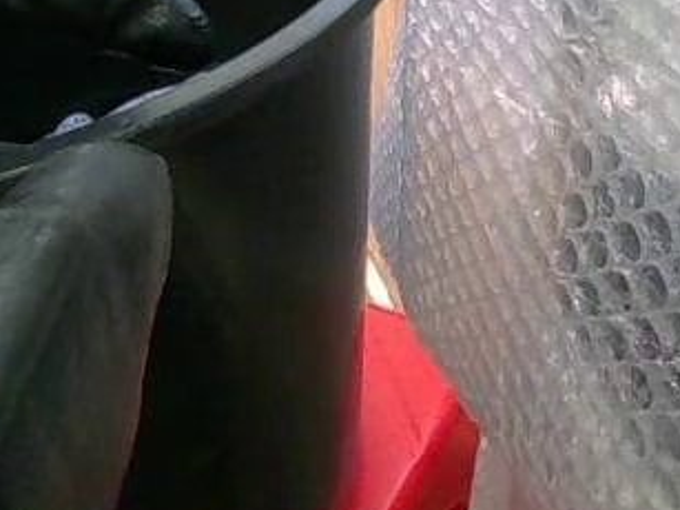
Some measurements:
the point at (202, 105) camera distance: 7in
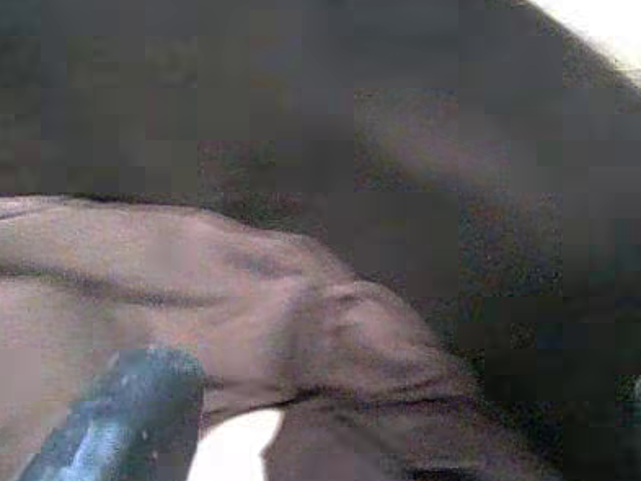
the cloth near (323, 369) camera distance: 8in
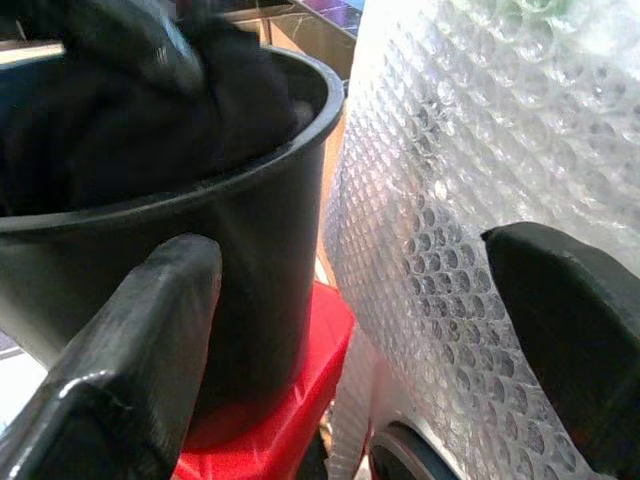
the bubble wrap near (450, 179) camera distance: 5in
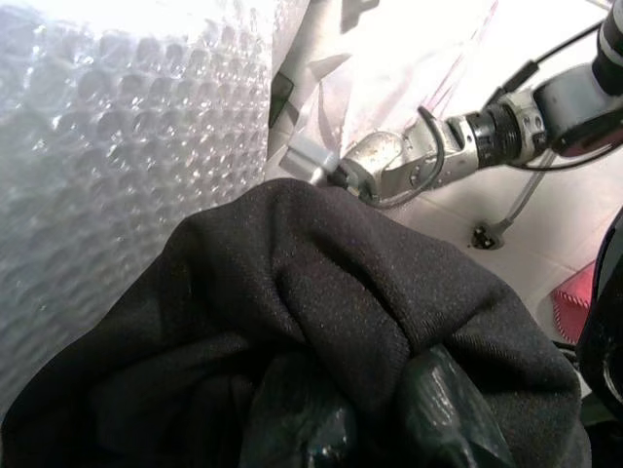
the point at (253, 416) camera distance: 3in
